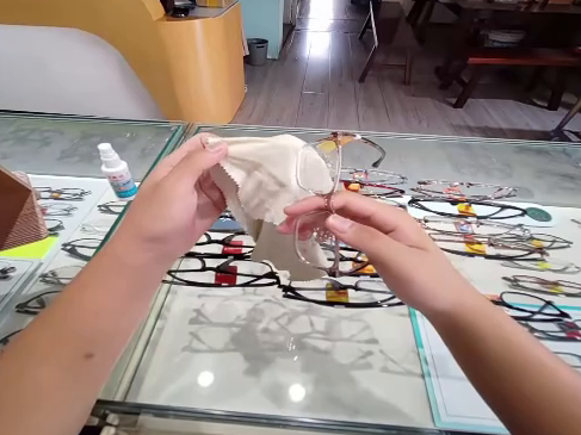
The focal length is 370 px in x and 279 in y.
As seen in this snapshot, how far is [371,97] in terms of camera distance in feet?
8.617

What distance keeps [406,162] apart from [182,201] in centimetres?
74.6

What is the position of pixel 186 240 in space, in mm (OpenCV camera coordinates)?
(-85, 24, 310)

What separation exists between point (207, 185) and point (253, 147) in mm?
65

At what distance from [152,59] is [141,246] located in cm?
191.1

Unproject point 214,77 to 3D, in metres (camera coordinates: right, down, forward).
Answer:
(-0.403, -0.972, 1.790)

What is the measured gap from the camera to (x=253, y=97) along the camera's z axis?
94.37 inches

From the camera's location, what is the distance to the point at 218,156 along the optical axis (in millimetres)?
274

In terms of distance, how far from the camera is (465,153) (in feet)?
3.166

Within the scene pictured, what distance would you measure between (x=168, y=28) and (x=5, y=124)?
41.50 inches

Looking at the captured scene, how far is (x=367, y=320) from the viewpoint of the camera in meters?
0.635

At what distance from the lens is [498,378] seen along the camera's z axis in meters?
0.290

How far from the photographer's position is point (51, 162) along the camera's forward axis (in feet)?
3.003

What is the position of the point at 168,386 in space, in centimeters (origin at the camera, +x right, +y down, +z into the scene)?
(-16.3, 29.0, 55.0)

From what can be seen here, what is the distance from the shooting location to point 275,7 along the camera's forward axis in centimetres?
265.2

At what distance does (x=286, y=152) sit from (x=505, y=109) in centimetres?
305.6

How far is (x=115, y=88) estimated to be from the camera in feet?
5.975
